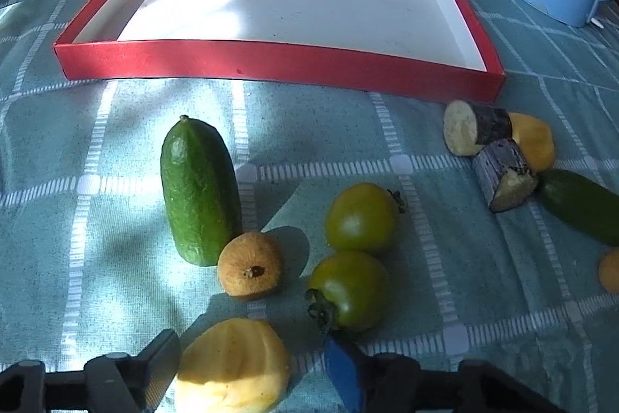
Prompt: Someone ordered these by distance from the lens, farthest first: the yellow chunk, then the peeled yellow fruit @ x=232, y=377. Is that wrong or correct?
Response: Correct

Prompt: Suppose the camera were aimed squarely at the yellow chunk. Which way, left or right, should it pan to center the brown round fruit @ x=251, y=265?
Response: Left

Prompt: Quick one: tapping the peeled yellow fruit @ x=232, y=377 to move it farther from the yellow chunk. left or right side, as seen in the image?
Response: Right

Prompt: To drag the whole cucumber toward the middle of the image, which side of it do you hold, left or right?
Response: Right

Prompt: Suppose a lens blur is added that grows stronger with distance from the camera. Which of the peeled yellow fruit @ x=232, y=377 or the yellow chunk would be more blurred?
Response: The yellow chunk

